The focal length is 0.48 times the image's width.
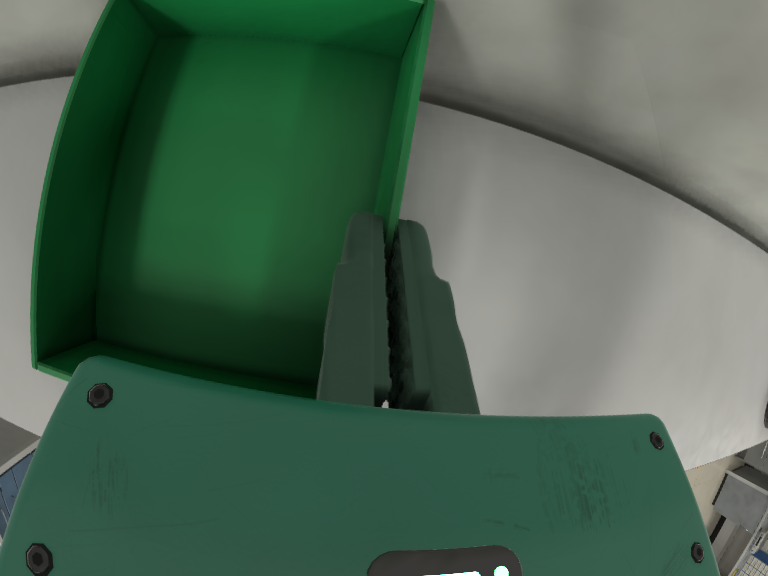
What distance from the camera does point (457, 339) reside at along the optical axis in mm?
82

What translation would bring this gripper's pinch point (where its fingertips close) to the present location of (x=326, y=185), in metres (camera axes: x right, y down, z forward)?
(-0.024, -0.018, 0.012)

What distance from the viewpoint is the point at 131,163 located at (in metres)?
0.141

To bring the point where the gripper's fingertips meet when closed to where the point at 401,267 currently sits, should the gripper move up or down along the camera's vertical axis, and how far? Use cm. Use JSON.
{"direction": "down", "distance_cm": 2.2}

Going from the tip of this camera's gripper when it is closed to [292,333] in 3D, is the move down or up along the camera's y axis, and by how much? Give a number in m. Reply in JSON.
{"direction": "down", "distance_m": 0.048}

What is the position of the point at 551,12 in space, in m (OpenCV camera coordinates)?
(0.068, -0.112, 0.109)

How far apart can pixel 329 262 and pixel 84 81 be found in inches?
5.38

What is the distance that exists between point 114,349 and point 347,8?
0.606 ft

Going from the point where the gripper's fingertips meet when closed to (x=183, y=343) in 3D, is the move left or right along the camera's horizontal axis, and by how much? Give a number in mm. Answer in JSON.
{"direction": "left", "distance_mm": 92}

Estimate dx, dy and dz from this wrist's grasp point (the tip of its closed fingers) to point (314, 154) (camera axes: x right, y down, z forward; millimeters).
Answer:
(-30, -32, 10)

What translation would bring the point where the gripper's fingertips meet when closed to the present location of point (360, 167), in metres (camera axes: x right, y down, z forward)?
(-0.010, -0.026, 0.014)

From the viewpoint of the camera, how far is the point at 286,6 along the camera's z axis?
0.120 m

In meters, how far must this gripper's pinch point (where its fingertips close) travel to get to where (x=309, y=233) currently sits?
0.034

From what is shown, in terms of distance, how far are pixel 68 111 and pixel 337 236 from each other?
0.130 metres

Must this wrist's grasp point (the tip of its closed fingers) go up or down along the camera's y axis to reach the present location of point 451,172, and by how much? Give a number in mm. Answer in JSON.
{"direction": "up", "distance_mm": 36}

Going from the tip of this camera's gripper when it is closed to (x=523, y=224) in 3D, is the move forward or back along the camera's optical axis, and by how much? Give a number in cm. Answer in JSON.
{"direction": "forward", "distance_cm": 5.9}

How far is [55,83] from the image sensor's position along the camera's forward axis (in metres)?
0.148

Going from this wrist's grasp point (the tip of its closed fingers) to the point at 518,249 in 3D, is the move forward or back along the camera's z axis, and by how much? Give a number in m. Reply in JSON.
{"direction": "forward", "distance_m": 0.059}

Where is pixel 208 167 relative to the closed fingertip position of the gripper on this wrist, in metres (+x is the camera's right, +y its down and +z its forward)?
(-0.079, -0.027, 0.004)

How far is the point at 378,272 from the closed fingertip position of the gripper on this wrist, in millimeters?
53
